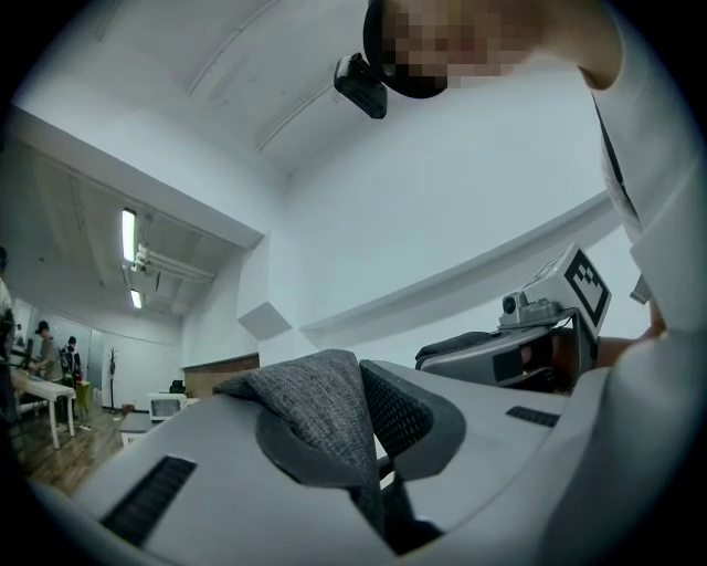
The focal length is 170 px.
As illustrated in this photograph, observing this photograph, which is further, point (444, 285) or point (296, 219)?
point (296, 219)

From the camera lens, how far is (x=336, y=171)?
115.8 cm

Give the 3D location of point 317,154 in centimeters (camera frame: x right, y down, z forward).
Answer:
(-35.0, -130.1, 144.5)

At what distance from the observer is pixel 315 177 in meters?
1.302

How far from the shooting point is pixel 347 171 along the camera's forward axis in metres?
1.084

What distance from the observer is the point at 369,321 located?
2.843 feet

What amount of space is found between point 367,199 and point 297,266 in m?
0.605

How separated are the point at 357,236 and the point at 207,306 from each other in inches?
116.44

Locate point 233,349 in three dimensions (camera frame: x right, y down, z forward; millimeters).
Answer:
(-1189, 684, 1414)

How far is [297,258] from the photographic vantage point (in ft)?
3.588

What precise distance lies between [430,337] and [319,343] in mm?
650

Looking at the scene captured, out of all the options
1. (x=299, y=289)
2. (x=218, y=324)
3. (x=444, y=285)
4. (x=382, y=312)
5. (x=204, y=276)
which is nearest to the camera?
(x=444, y=285)

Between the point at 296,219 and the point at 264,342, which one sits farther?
the point at 296,219

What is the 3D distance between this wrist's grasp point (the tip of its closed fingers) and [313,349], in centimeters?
93.8

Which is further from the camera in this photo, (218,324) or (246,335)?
(218,324)

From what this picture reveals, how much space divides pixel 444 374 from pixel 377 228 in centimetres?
78.6

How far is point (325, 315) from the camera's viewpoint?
2.752 ft

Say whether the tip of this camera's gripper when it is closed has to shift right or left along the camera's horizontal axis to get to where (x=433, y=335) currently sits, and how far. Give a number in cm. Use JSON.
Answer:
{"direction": "right", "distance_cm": 35.1}

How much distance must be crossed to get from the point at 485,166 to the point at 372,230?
655 millimetres

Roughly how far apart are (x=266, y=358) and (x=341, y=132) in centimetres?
207.7

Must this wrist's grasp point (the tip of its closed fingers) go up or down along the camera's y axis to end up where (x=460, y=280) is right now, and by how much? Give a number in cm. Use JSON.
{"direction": "up", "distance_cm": 6.1}

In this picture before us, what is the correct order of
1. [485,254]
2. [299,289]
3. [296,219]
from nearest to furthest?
[485,254] < [299,289] < [296,219]

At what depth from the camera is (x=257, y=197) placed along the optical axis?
1.158 meters

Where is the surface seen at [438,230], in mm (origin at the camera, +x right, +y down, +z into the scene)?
(362, -217, 645)

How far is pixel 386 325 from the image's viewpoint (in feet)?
2.657

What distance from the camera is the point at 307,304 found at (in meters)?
0.927

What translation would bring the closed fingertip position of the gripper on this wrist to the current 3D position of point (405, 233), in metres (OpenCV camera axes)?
(0.234, -0.270, 0.607)
